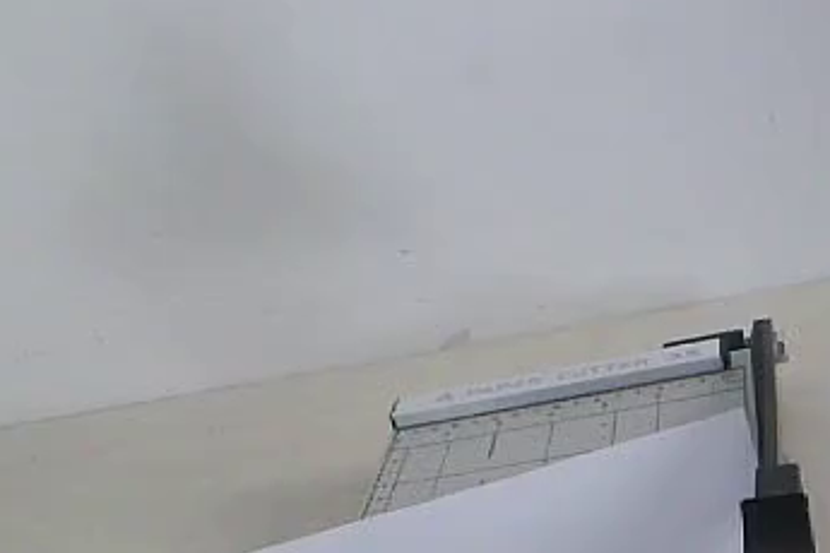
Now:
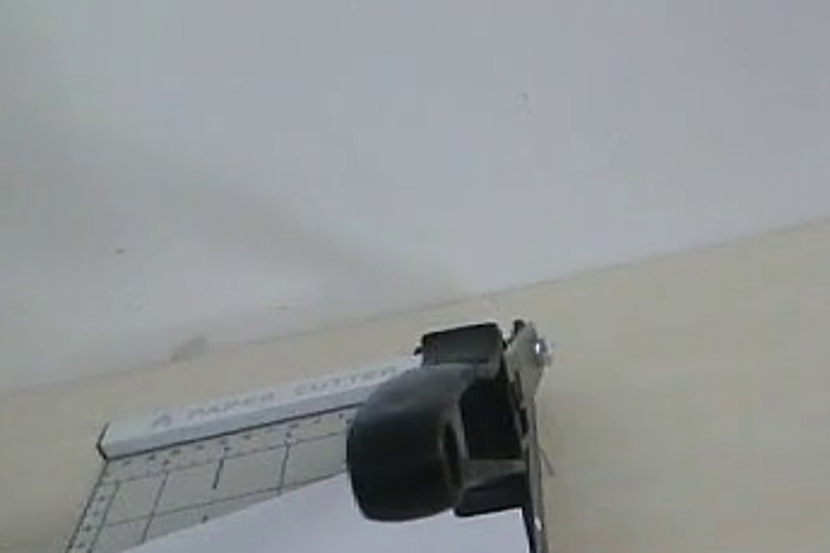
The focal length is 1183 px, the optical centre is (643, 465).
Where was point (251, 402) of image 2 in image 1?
[522, 384]
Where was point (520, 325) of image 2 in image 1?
[760, 324]
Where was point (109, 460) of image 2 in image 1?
[399, 429]
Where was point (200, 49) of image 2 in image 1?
[493, 72]
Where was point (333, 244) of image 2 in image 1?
[592, 247]
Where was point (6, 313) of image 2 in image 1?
[311, 302]
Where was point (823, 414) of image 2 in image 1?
out of view
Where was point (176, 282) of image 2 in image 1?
[454, 279]
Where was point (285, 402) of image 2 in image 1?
[552, 385]
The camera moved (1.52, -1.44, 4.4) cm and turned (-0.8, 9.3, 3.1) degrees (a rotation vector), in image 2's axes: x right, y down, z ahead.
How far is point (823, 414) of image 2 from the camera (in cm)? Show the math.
Match in image 1: out of view, so can't triangulate
Estimated depth ≈ 49.2 cm
